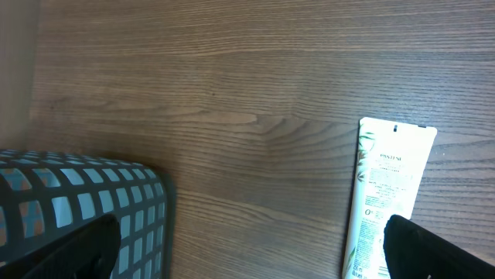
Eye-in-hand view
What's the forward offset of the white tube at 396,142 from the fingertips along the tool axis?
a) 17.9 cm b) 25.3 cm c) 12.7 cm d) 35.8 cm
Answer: a
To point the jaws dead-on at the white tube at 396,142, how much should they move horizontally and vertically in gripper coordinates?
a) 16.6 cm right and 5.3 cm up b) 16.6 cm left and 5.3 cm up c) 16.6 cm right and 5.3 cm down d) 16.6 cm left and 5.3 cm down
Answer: c
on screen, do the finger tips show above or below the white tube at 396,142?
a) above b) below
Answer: b
